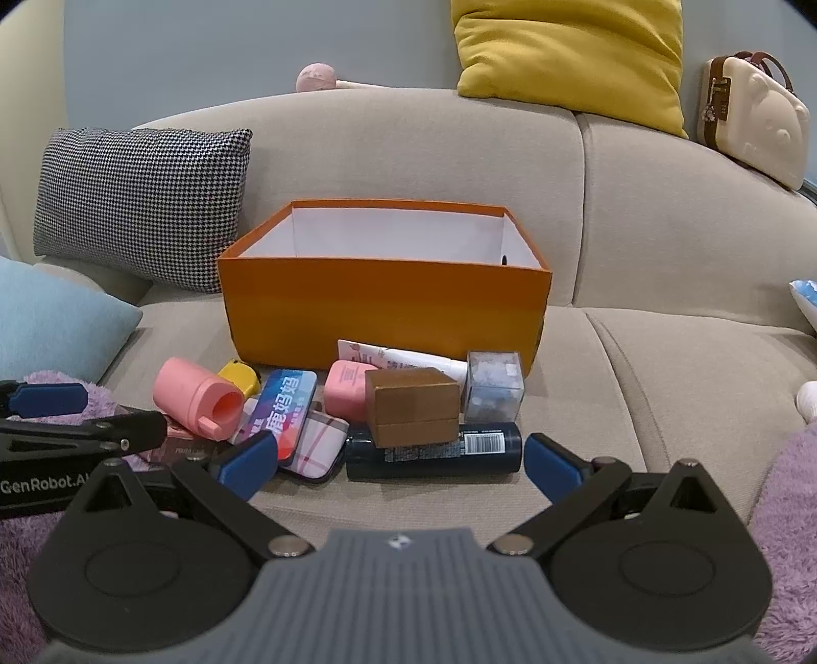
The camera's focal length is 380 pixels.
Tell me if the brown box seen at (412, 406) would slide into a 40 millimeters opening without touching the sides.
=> No.
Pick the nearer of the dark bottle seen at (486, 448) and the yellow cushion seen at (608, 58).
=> The dark bottle.
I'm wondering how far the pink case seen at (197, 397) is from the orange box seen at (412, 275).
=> 193 millimeters.
